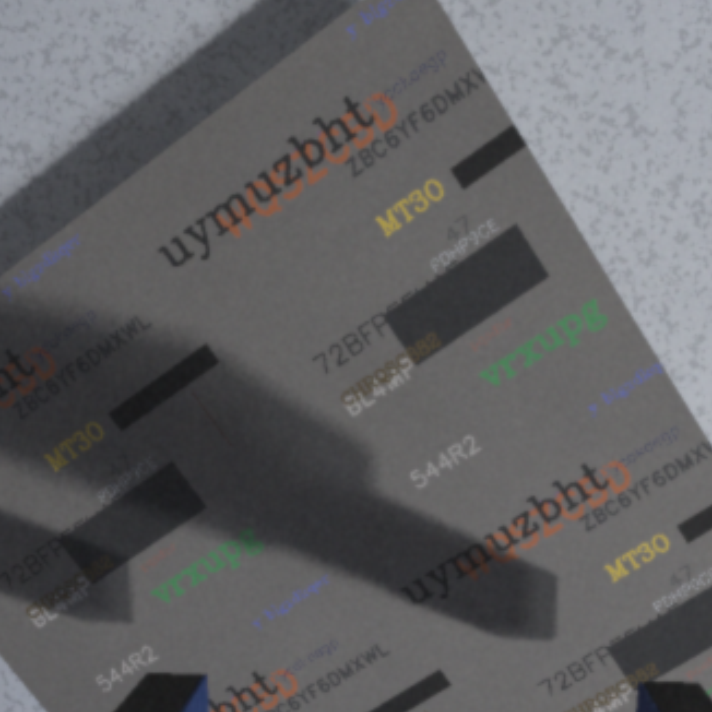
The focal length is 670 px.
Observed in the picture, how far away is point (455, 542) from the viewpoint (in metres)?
0.13

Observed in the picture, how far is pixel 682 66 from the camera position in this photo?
143mm

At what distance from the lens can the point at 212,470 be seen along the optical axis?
0.14 m

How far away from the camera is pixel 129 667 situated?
0.14 metres

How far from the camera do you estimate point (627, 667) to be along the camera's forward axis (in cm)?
12.6

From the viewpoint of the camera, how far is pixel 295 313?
0.13 metres

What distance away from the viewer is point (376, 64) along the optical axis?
0.417ft

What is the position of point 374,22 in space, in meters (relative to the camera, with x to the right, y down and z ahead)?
(0.004, -0.058, 0.127)

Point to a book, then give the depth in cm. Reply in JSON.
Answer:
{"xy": [383, 553], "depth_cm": 13.2}

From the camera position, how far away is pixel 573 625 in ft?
0.42

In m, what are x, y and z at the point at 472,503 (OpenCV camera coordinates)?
(0.023, 0.029, 0.129)
